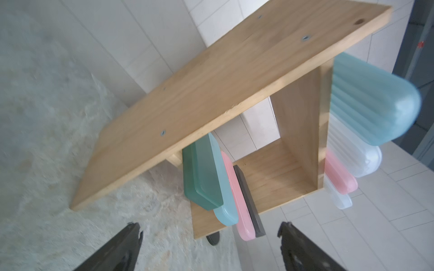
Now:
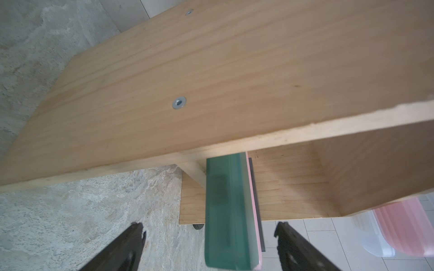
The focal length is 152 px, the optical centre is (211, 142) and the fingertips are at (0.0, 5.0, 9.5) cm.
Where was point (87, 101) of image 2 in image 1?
[118, 147]
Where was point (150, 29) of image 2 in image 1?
[145, 102]
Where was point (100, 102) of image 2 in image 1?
[126, 146]
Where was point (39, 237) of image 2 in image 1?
[98, 239]
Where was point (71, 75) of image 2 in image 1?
[104, 138]
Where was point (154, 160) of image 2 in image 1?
[155, 159]
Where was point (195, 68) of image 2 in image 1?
[168, 117]
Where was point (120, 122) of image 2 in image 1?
[138, 150]
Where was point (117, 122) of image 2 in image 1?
[137, 150]
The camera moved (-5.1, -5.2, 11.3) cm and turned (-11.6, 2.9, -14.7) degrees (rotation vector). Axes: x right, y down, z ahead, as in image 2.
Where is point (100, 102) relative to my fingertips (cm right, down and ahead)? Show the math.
Same point in image 1: (126, 146)
Lens distortion: small
With the camera's turn undone = (126, 146) rotated by (11.6, -2.9, 14.7) degrees = (119, 91)
Disparity in x = 119 - 100 = 19 px
Pixels from centre = 119 - 211 = -92 px
Depth = (focal length * move right - pixels from centre * move ahead) / disparity = (152 * (-5.1) - (-92) * 11.3) / 19 = (-775.2 - (-1039.6)) / 19 = 264.4 / 19 = 13.9 cm
Right of the camera: about -10.1 cm
Down from the camera: about -3.4 cm
Offset = (right, down, depth) - fingertips = (-10.1, -3.4, 13.9) - (0.0, 5.0, 9.5) = (-10.1, -8.4, 4.4) cm
Would the fingertips close on that exact spot? no
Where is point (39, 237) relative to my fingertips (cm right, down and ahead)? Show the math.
Same point in image 1: (98, 239)
Lens distortion: small
With the camera's turn undone = (98, 239) rotated by (11.6, -2.9, 14.7) degrees = (79, 173)
Disparity in y = 173 - 237 = -64 px
Pixels from centre = 173 - 142 = 31 px
Depth = (focal length * move down - pixels from centre * move ahead) / disparity = (152 * (-5.2) - 31 * 11.3) / (-64) = (-790.4 - 350.3) / (-64) = -1140.7 / (-64) = 17.8 cm
Right of the camera: about -20.2 cm
Down from the camera: about 10.5 cm
Offset = (right, down, depth) - fingertips = (-20.2, 10.5, 17.8) - (0.0, 5.0, 9.5) = (-20.2, 5.5, 8.3) cm
Would the fingertips close on that exact spot? no
